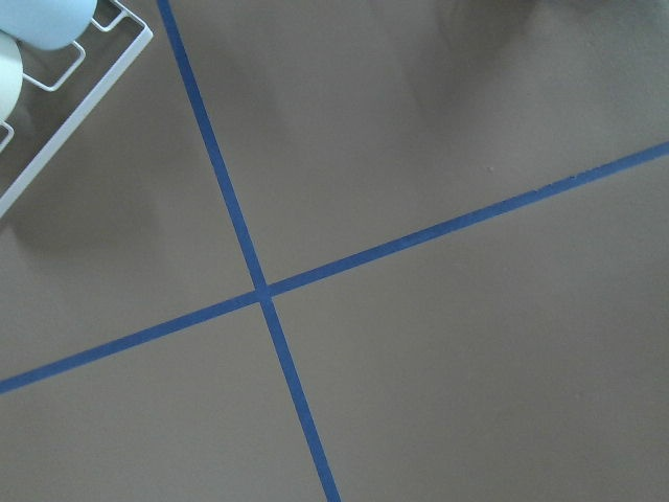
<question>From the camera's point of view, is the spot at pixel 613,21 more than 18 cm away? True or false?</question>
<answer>true</answer>
